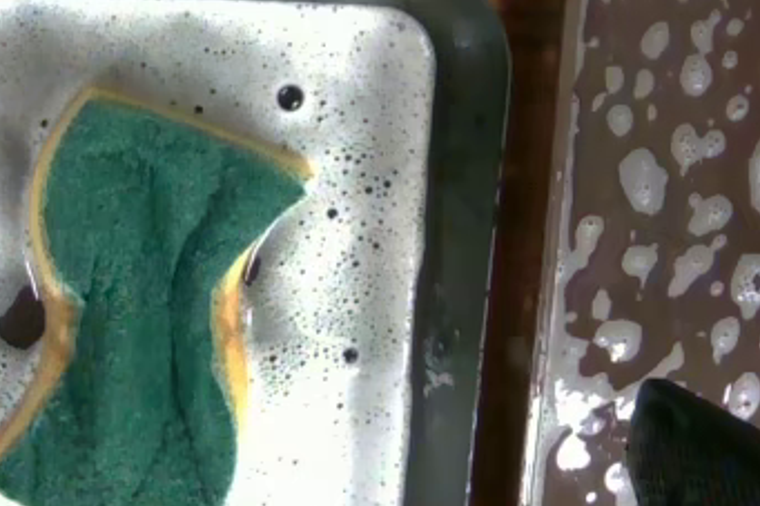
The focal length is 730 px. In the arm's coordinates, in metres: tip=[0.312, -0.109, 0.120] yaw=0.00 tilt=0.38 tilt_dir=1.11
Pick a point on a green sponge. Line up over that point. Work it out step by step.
Green sponge: pixel (163, 192)
Going straight down, the gripper lands at: (211, 254)
Offset right in the image ≈ -0.012 m
Offset up in the image ≈ 0.017 m
Image right, in the arm's axes = (cos(yaw), sin(yaw)) = (cos(0.00), sin(0.00)) = (1.000, 0.000)
Image up, in the arm's axes = (-sin(yaw), cos(yaw)) = (0.000, 1.000)
Move = offset right · image right + offset up · image up = -0.012 · (1.000, 0.000) + 0.017 · (0.000, 1.000) = (-0.012, 0.017) m
New position = tip + move = (0.312, -0.109) + (-0.012, 0.017) = (0.300, -0.092) m
Length of the move = √((-0.012)² + 0.017²) = 0.021 m
Lined up before moving (within 0.02 m)? 0.021 ≥ 0.02, so no
